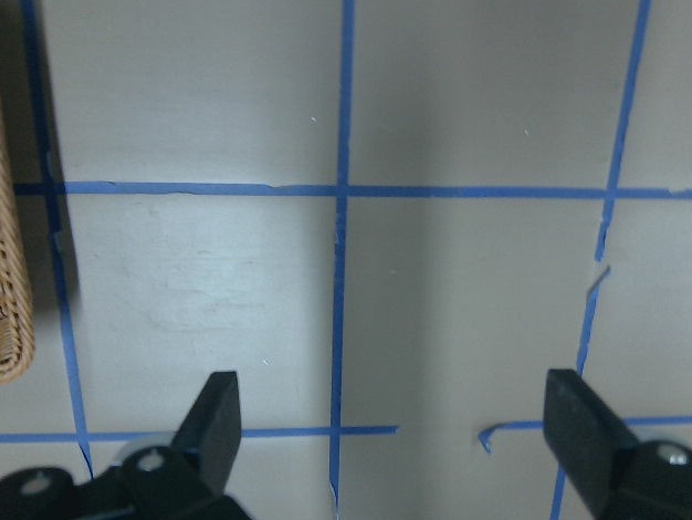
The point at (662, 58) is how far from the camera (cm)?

42.4 centimetres

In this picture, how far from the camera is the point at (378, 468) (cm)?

52.5 centimetres

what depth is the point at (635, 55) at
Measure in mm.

422 millimetres

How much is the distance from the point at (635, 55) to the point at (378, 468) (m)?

0.445 metres

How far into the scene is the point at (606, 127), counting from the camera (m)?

0.438 metres

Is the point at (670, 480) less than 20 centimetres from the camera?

yes

